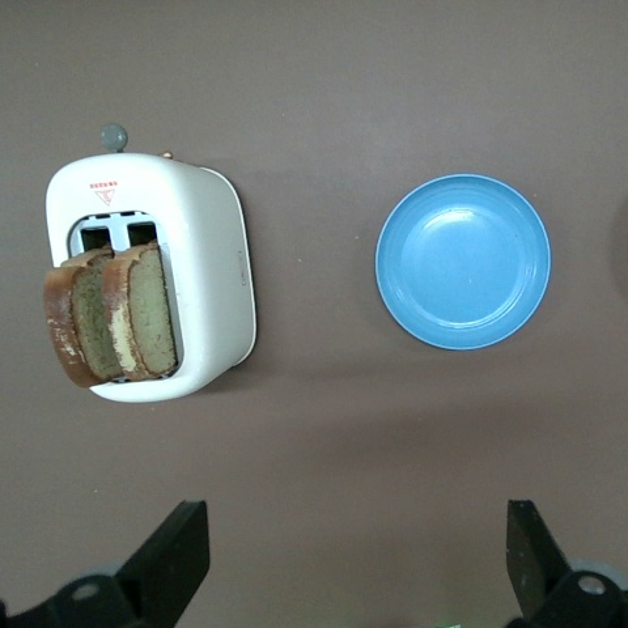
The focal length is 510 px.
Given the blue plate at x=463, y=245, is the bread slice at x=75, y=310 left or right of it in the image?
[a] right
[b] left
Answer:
b
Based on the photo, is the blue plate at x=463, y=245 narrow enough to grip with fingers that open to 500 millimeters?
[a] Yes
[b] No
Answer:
a
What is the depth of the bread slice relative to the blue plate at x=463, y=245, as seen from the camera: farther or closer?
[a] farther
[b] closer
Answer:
b
